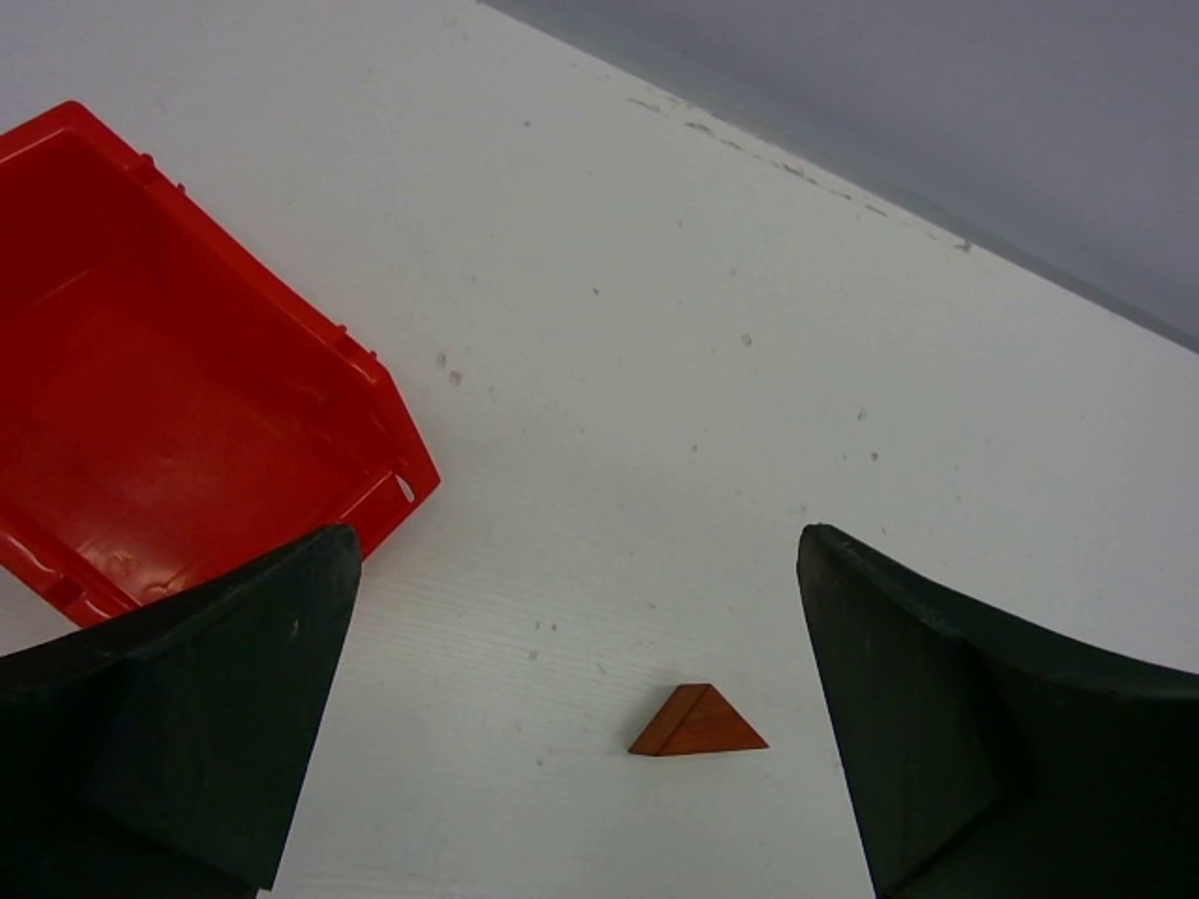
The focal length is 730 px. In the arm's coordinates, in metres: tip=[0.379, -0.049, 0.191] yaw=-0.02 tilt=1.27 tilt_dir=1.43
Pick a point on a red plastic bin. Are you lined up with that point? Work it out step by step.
Red plastic bin: pixel (193, 420)
Going straight down, the gripper lands at: (417, 676)
Gap right in the image ~ -0.105 m
Gap up in the image ~ 0.098 m
Image right, in the arm's axes = (cos(yaw), sin(yaw)) = (cos(-0.02), sin(-0.02)) = (1.000, -0.020)
Image up, in the arm's axes = (-sin(yaw), cos(yaw)) = (0.020, 1.000)
Move = gap right * image right + gap up * image up = -0.105 * (1.000, -0.020) + 0.098 * (0.020, 1.000) = (-0.103, 0.100) m
Goal = tip + move = (0.379, -0.049) + (-0.103, 0.100) = (0.276, 0.051) m
Distance to move = sqrt((-0.103)**2 + 0.100**2) = 0.144 m
Lined up (within 0.02 m)? 0.144 >= 0.02, so no
